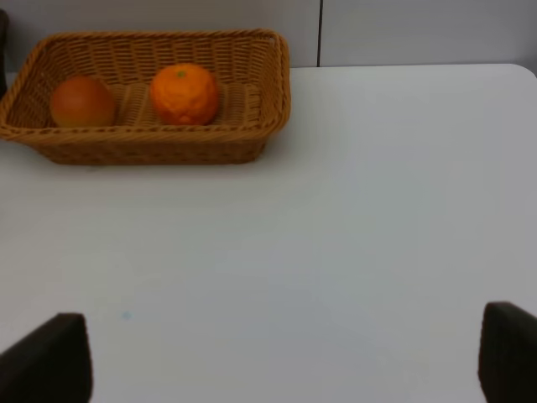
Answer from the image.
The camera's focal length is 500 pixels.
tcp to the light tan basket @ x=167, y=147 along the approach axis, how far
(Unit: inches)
I'd say 15.9 in.
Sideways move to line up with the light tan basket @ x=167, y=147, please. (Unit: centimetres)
10.5 cm left.
